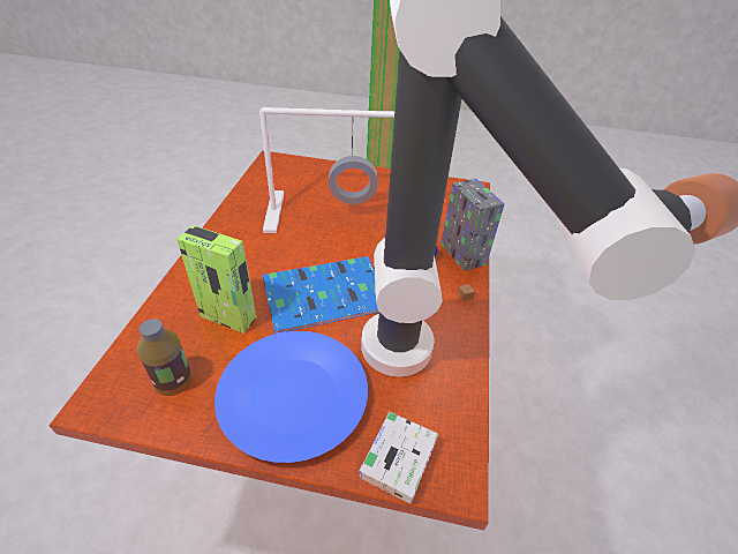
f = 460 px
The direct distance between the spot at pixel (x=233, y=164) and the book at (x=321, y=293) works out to 213 cm.
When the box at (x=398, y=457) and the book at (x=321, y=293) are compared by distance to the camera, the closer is the box.
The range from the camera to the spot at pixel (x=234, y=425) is 67 cm.
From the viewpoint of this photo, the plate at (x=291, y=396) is 72 cm away.
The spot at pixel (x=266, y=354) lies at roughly 77 cm from the camera.
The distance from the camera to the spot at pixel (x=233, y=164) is 275 cm.
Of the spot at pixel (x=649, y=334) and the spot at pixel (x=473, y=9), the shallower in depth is the spot at pixel (x=473, y=9).
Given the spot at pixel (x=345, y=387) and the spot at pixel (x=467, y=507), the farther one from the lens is the spot at pixel (x=345, y=387).
